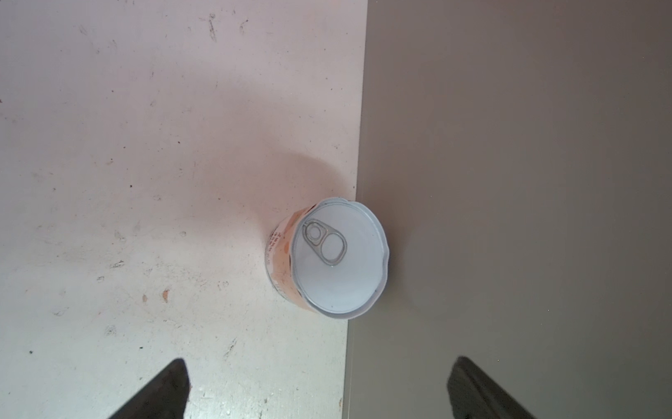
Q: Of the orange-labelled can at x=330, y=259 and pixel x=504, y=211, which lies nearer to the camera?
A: pixel x=504, y=211
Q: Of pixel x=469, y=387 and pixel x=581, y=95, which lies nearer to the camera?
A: pixel x=469, y=387
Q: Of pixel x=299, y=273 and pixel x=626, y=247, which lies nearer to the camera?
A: pixel x=626, y=247
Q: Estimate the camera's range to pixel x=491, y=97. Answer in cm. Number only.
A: 16.7
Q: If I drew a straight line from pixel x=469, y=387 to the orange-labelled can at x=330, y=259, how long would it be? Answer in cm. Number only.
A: 10.8
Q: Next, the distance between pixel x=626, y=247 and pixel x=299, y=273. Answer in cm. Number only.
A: 14.5
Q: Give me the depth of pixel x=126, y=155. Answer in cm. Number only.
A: 18.3
